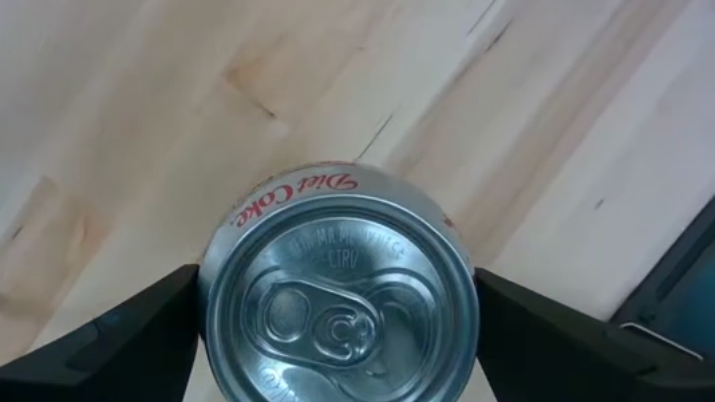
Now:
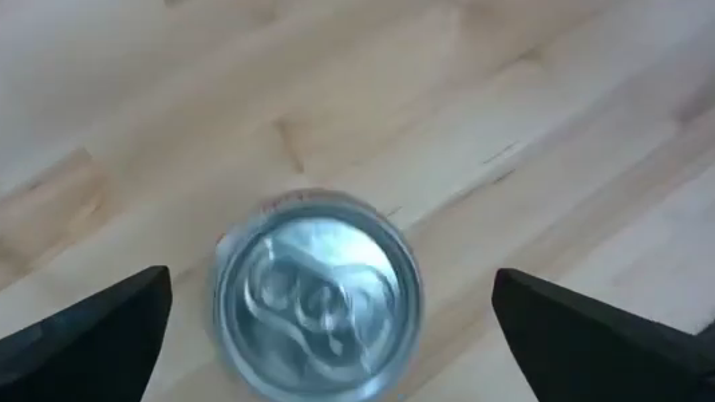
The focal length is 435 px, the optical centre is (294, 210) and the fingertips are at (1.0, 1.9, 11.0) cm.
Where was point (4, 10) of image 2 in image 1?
out of view
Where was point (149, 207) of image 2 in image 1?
[133, 213]
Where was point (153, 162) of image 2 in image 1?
[119, 166]
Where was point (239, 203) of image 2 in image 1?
[224, 177]
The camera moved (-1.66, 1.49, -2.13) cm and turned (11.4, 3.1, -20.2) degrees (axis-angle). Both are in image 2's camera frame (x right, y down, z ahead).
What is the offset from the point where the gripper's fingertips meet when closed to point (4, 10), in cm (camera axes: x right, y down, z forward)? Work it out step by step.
In image 1: out of view, so can't triangulate
Estimated depth ≈ 24.2 cm
Right of the camera ≈ -16.4 cm
Down from the camera ≈ -11.3 cm
From the fingertips = (right, down, depth) - fingertips = (-16.4, -11.3, 24.2) - (1.0, 1.9, 11.0) = (-17.4, -13.2, 13.2) cm
Would the fingertips close on that exact spot? no
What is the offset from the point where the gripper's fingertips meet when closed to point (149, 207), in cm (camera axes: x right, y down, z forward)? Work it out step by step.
In image 1: (133, 213)
Lens distortion: small
Without the rotation = (133, 213) rotated by (-11.4, -3.1, 20.2) degrees = (98, 238)
Parallax in x = 98 - 149 = -51 px
Pixels from centre = 98 - 294 = -196 px
Depth = (focal length × move right - pixels from centre × move ahead) / parallax = (435 × (-1.66) - (-196) × (-2.13)) / (-51) = (-722.1 - 417.48) / (-51) = -1139.58 / (-51) = 22.3 cm
Right of the camera = (x - centre x) × depth / focal length = (149 - 294) × 22.3 / 435 = -7.4 cm
Down from the camera = (y - centre y) × depth / focal length = (207 - 210) × 22.3 / 435 = -0.2 cm
From the fingertips = (right, down, depth) - fingertips = (-7.4, -0.2, 22.3) - (1.0, 1.9, 11.0) = (-8.4, -2.1, 11.3) cm
Would the fingertips close on that exact spot? no
